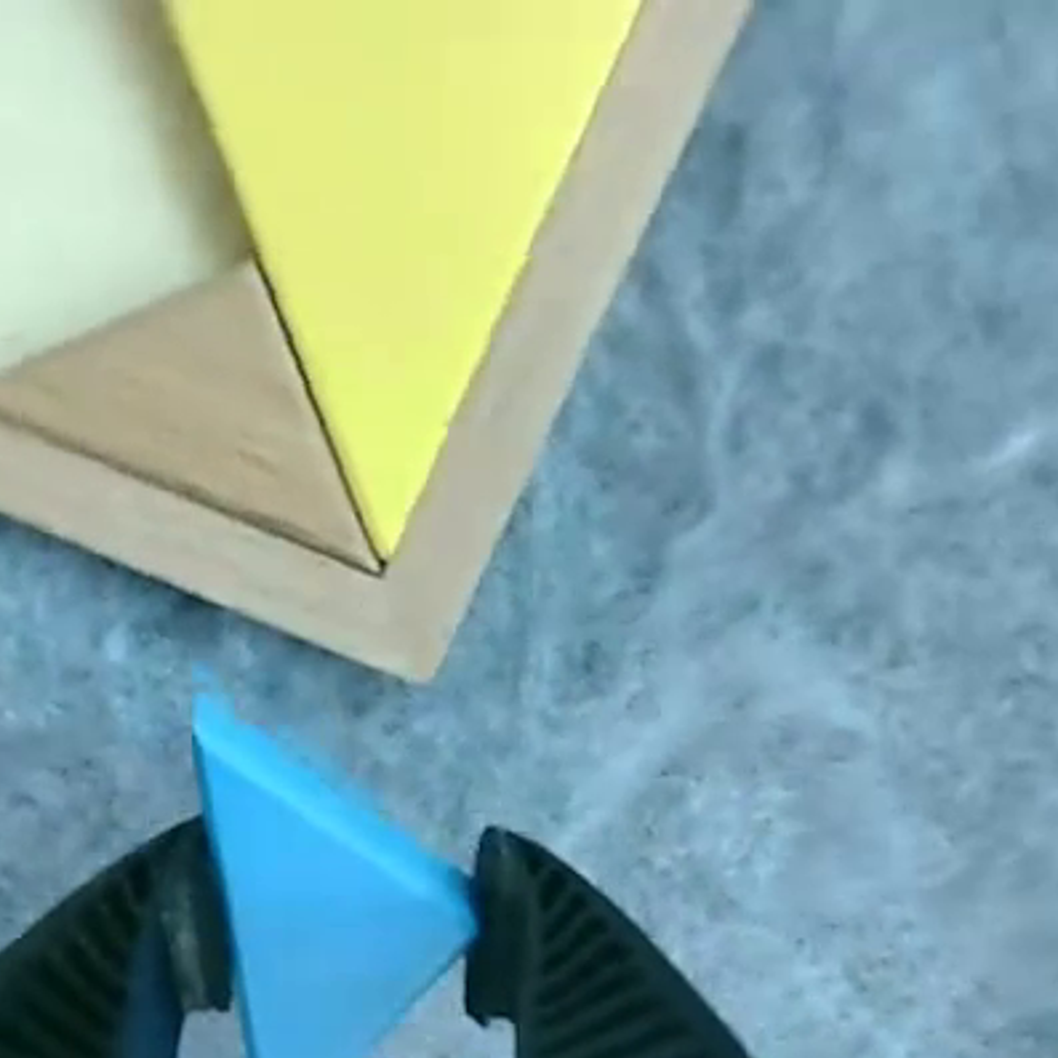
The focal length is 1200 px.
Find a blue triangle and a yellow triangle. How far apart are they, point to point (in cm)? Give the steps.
Blue triangle: pixel (353, 918), depth ≈ 11.7 cm
Yellow triangle: pixel (401, 134), depth ≈ 11.7 cm
Difference across the image ≈ 7.6 cm
Depth difference = 11.7 − 11.7 = 0.0 cm
Total distance = √(difference across the image² + depth difference²) = √(7.6² + 0.0²) = 7.6 cm
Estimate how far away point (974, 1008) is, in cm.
15.8
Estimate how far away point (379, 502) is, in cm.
12.8
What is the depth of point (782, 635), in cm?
14.2
